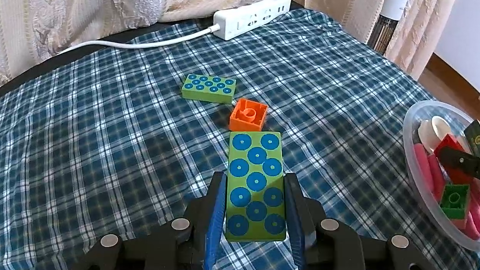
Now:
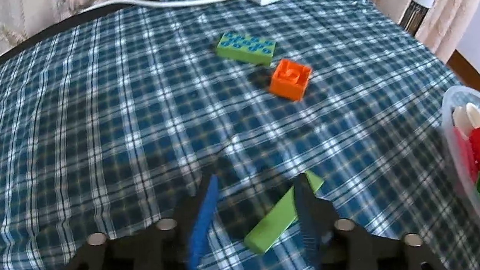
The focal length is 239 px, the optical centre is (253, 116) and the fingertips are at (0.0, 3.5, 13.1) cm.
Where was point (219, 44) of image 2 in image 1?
[183, 86]
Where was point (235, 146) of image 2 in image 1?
[198, 184]
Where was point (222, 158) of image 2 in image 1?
[188, 195]
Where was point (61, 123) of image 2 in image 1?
[48, 166]
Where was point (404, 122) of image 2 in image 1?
[364, 145]
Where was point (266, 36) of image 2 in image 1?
[228, 73]
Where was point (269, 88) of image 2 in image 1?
[229, 127]
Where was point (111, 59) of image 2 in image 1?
[88, 103]
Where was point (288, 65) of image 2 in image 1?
[246, 104]
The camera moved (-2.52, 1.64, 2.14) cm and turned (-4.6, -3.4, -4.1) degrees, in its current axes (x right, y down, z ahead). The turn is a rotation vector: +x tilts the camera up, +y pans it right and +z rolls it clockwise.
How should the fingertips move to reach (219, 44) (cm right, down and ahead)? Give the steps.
Match in image 1: (183, 86)
Lens distortion: small
Without the rotation = (183, 86) rotated by (4.6, 3.4, 4.1) degrees = (200, 62)
Disparity in x = 200 - 219 = -19 px
Pixels from centre = 200 - 253 = -53 px
Depth = (focal length * move right - pixels from centre * move ahead) / disparity = (239 * (-2.52) - (-53) * 2.14) / (-19) = (-602.28 - (-113.42)) / (-19) = -488.86 / (-19) = 25.7 cm
Right of the camera ≈ -3.8 cm
Down from the camera ≈ -8.1 cm
Offset = (right, down, depth) - fingertips = (-3.8, -8.1, 25.7) - (0.0, 3.5, 13.1) = (-3.8, -11.6, 12.6) cm
If I closed now, would that point be between the fingertips? no
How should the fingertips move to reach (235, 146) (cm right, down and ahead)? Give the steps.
Match in image 1: (198, 184)
Lens distortion: too large to triangulate
Estimated depth ≈ 18.9 cm
Right of the camera = (x - centre x) * depth / focal length = (235 - 253) * 18.9 / 239 = -1.4 cm
Down from the camera = (y - centre y) * depth / focal length = (146 - 116) * 18.9 / 239 = 2.4 cm
Offset = (right, down, depth) - fingertips = (-1.4, 2.4, 18.9) - (0.0, 3.5, 13.1) = (-1.4, -1.1, 5.8) cm
If I closed now, would that point be between the fingertips? no
